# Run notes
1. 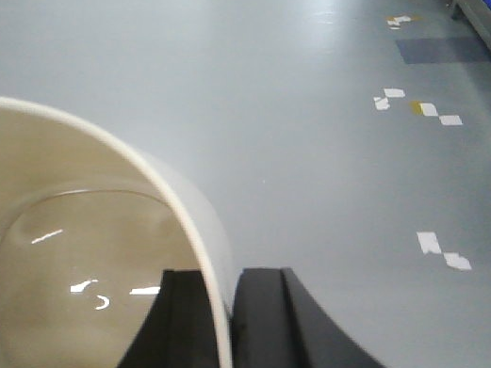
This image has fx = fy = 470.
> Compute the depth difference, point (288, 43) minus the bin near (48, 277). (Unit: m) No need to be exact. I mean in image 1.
1.7m
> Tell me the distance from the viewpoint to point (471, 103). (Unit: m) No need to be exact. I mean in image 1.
1.6m
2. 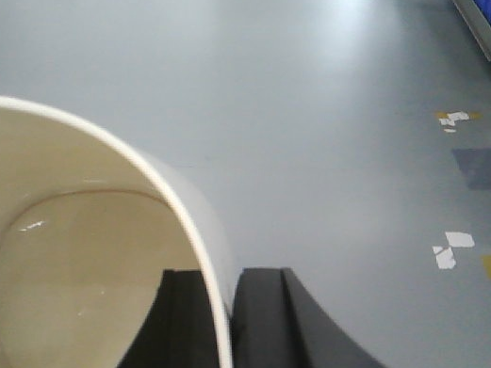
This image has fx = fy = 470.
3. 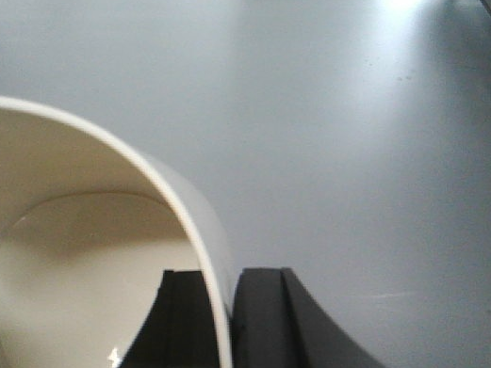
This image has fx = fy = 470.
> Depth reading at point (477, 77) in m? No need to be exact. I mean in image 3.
1.7m
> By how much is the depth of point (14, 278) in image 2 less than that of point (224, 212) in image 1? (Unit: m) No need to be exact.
1.2m
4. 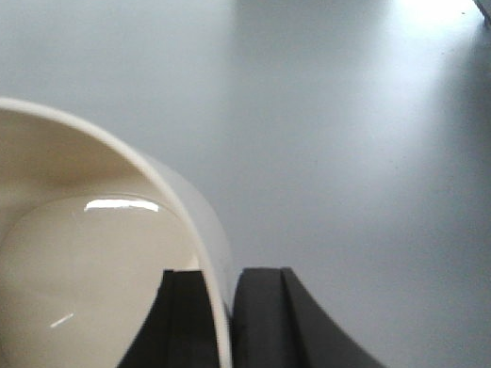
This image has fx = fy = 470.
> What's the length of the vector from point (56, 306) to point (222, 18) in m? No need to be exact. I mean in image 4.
2.1m
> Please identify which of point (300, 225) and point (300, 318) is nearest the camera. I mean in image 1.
Point (300, 318)
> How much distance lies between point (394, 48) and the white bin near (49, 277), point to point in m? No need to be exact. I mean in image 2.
1.9m
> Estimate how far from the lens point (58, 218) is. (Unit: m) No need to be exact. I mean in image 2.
0.2m
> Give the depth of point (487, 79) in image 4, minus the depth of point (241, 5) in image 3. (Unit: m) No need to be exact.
-0.5m
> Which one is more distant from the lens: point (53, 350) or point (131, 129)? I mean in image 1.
Point (131, 129)
